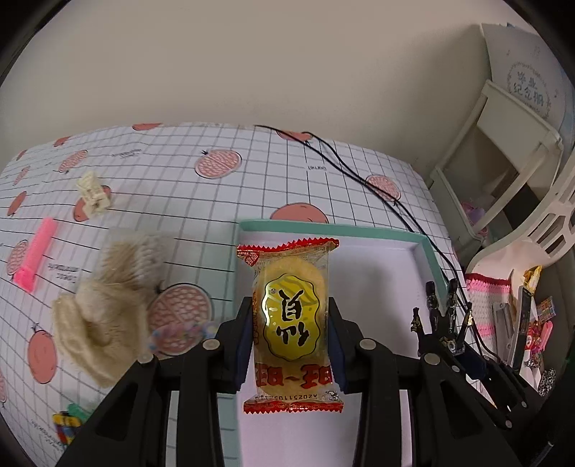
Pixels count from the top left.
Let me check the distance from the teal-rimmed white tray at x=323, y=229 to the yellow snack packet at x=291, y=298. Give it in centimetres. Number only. 13.4
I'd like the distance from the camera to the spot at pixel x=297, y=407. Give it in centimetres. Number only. 9.5
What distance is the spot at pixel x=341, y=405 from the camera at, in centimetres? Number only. 9.6
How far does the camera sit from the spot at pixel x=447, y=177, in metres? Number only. 0.437
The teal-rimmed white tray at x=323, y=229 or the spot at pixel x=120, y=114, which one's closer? teal-rimmed white tray at x=323, y=229
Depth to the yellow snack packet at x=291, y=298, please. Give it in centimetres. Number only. 10.3
